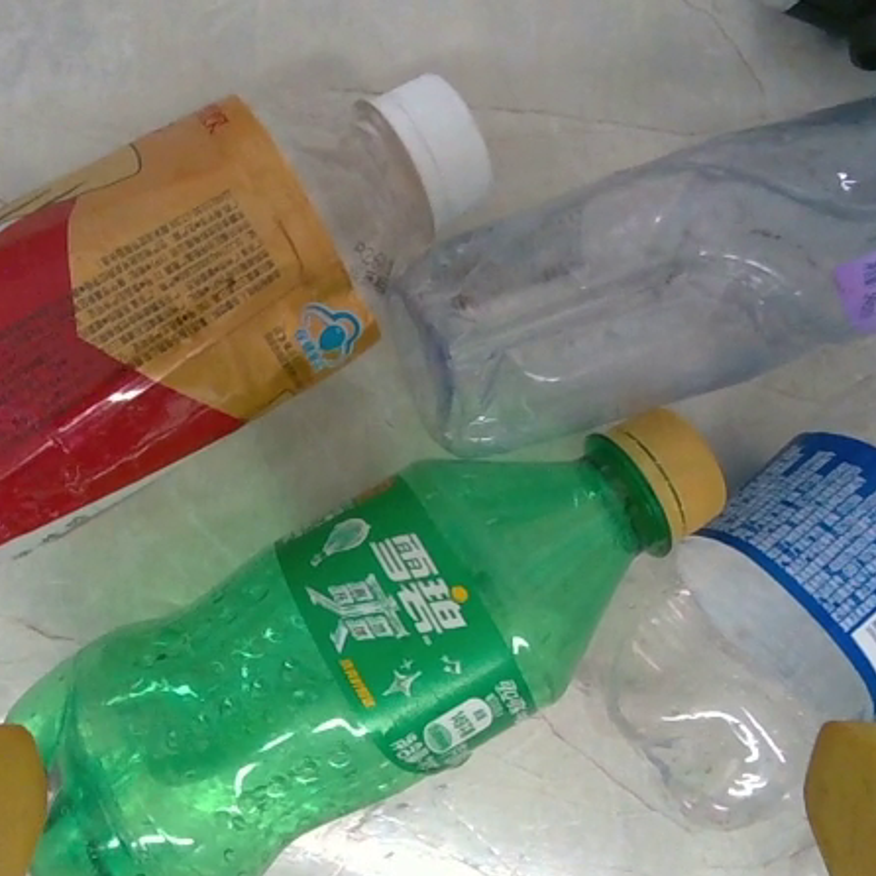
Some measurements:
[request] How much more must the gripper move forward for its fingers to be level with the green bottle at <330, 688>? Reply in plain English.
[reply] The remaining forward travel before the fingers are even with the green bottle at <330, 688> is 1.8 in.
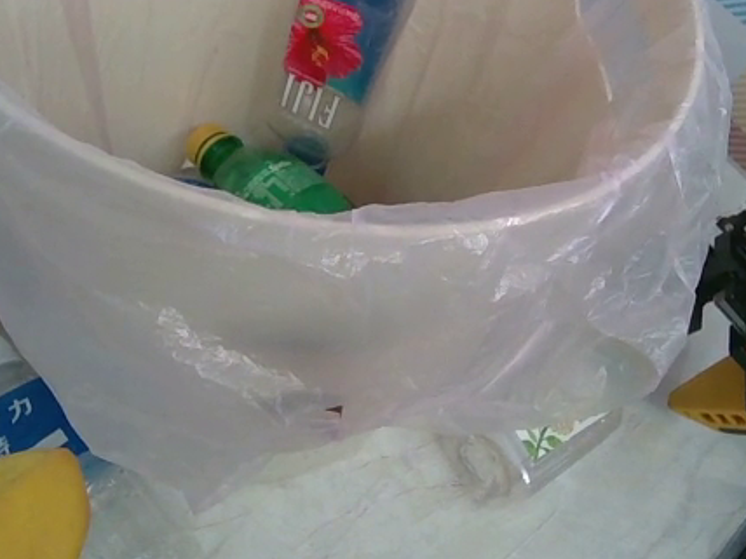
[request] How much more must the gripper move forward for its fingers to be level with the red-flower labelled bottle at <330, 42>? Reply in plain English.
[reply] The remaining forward travel before the fingers are even with the red-flower labelled bottle at <330, 42> is 11.4 in.
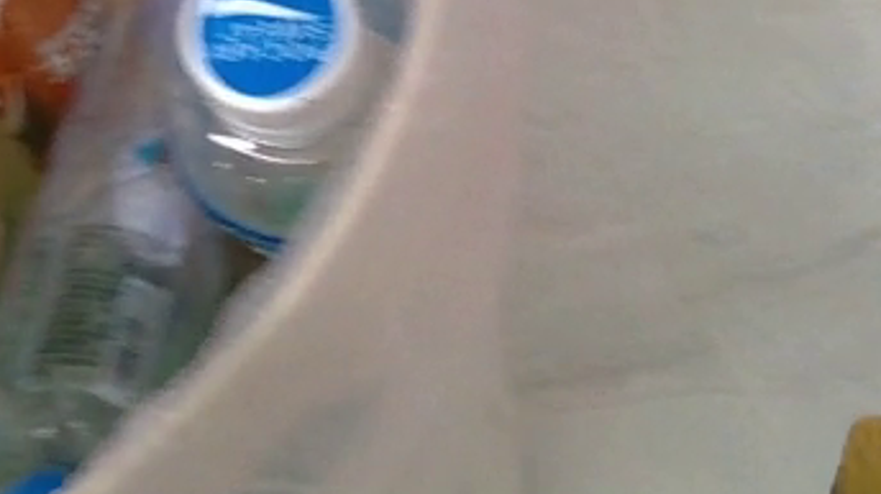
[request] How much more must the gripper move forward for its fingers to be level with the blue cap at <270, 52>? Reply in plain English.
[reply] The remaining forward travel before the fingers are even with the blue cap at <270, 52> is 3.6 in.
